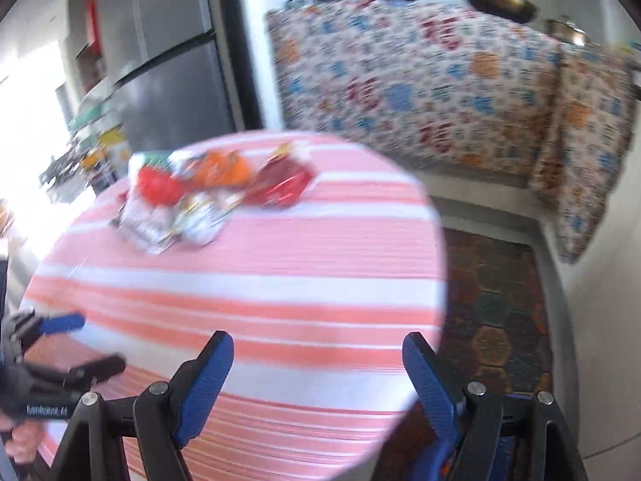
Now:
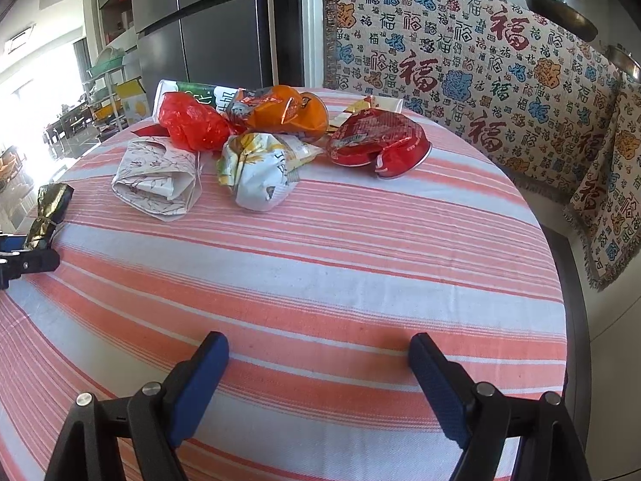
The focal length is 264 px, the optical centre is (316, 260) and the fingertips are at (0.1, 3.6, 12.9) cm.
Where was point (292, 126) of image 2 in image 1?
[221, 183]
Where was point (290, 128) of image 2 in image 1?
[220, 184]
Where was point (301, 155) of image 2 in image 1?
[227, 204]
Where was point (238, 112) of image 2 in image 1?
[187, 176]
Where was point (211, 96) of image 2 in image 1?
[167, 163]
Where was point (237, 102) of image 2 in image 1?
[184, 168]
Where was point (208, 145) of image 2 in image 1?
[168, 203]
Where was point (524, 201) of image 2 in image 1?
[420, 200]
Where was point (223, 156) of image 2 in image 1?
[175, 212]
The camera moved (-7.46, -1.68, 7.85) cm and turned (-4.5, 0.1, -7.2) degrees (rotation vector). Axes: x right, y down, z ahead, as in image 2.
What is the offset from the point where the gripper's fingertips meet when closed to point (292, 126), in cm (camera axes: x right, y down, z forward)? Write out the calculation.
Same point in image 1: (221, 183)
Lens distortion: too large to triangulate
Depth: about 17.8 cm
Right of the camera: about -1.8 cm
Down from the camera: about -9.9 cm
Offset = (right, down, depth) - fingertips = (-1.8, -9.9, 17.8) - (0.1, 3.6, 12.9) = (-1.9, -13.5, 4.9) cm
Between the fingers? no
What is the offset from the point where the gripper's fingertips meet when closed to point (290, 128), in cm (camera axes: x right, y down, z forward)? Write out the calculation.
Same point in image 1: (220, 184)
Lens distortion: too large to triangulate
Depth: about 17.9 cm
Right of the camera: about -2.0 cm
Down from the camera: about -9.8 cm
Offset = (right, down, depth) - fingertips = (-2.0, -9.8, 17.9) - (0.1, 3.6, 12.9) = (-2.1, -13.4, 5.0) cm
Between the fingers? no
